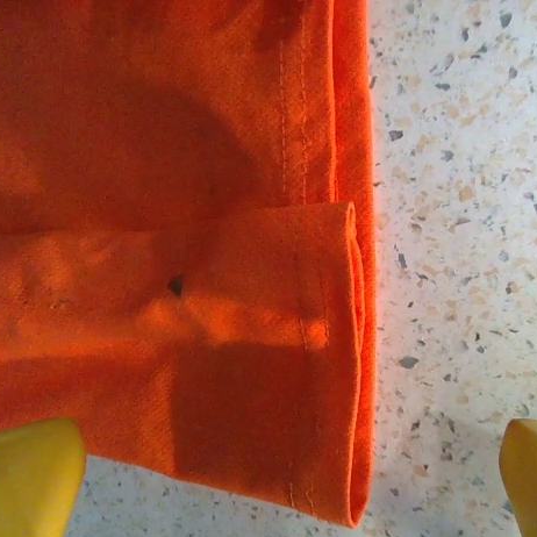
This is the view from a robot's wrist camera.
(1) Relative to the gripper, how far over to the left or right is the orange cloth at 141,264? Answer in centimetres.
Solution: 5 to the left
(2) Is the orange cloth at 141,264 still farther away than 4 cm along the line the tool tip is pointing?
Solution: yep
